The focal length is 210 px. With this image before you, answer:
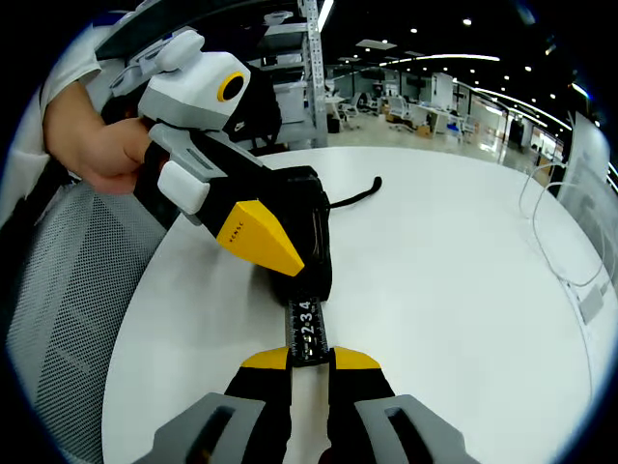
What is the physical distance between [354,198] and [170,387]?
0.278 meters

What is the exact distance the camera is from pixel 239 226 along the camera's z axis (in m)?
0.109

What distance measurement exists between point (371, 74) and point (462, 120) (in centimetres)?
246.5

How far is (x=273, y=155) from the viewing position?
1.470 ft

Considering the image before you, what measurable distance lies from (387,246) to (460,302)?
0.093 m

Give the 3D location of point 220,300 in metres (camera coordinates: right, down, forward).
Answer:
(-0.081, 0.048, 0.165)

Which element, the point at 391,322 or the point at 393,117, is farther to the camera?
the point at 393,117

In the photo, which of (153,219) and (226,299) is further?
(153,219)

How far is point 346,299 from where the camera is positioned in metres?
0.159

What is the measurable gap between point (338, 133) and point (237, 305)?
372.8 cm

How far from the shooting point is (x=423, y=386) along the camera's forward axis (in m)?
0.100

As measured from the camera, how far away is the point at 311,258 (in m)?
0.136

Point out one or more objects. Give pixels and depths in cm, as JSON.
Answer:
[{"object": "tape measure", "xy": [294, 217], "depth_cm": 12.8}, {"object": "short black blade", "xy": [306, 331], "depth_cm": 11.8}]

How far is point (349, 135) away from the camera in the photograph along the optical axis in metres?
3.104

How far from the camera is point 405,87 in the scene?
12.083 ft

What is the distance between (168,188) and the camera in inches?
3.69

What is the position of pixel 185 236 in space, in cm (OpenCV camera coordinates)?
(-17.0, -1.3, 23.9)
